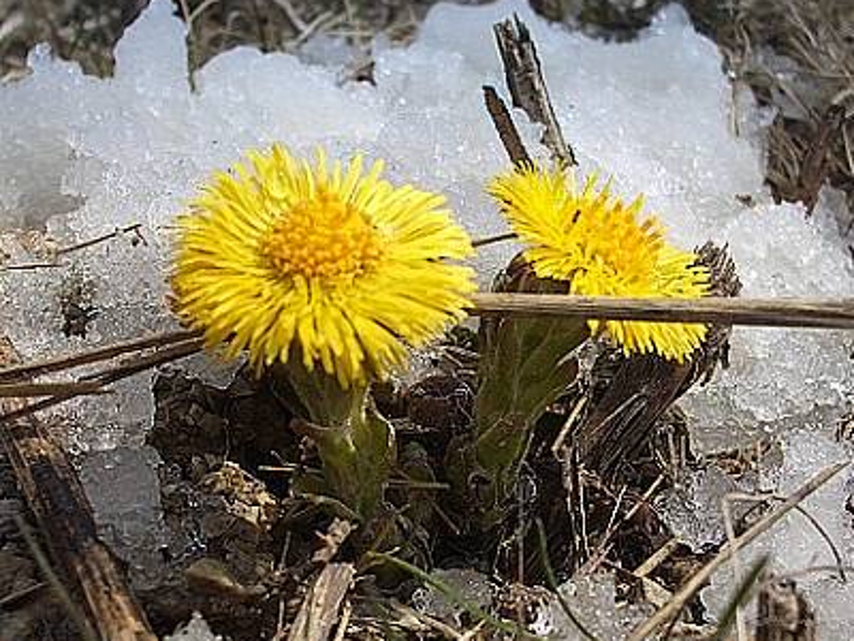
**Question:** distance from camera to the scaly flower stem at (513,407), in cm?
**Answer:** It's 16.8 cm away.

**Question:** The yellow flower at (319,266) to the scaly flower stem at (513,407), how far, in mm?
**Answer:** About 29 mm.

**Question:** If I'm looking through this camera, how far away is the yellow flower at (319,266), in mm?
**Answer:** The yellow flower at (319,266) sits about 148 mm away.

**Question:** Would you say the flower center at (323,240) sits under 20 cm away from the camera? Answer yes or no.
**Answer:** yes

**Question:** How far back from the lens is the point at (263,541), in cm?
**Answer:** I'd estimate 16.8 cm.

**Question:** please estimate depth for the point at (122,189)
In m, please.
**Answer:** Roughly 0.200 m.

